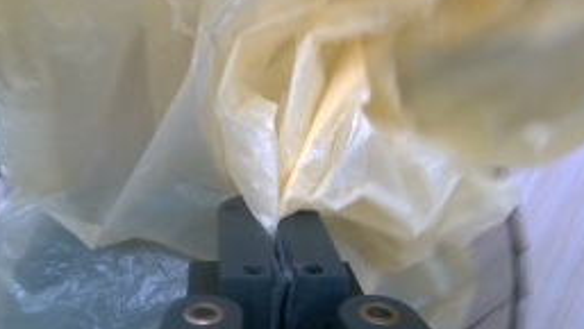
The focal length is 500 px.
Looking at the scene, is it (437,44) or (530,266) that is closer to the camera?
(437,44)

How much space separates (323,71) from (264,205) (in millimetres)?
29

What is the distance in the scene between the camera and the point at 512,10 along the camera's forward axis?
0.099 m

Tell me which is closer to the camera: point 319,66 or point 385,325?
point 385,325

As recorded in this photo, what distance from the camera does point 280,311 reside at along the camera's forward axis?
82 millimetres

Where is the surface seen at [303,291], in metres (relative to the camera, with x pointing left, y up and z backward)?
(-0.002, -0.021, -0.079)

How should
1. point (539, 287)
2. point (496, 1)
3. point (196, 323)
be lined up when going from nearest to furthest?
point (196, 323) < point (496, 1) < point (539, 287)

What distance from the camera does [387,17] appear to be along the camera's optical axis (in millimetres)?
98

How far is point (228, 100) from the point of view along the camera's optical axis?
9.5 centimetres

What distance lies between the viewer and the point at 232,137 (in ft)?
0.314

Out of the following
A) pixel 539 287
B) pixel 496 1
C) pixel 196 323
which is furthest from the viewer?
pixel 539 287

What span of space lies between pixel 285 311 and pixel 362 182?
0.117 ft

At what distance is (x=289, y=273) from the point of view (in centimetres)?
8.2

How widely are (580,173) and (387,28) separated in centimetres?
46.2

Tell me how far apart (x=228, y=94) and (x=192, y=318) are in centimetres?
4.5

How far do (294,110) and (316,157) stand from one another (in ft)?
0.034

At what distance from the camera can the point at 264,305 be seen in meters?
0.080

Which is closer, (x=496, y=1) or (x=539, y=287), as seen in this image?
(x=496, y=1)

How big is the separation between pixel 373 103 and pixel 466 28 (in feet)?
0.069

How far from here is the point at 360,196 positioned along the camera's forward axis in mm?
107

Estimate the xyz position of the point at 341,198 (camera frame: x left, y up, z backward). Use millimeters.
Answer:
(-10, -7, -104)

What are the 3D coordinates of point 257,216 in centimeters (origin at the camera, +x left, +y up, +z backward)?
(0.7, -1.1, -10.0)

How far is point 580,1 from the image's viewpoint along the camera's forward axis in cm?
9.7
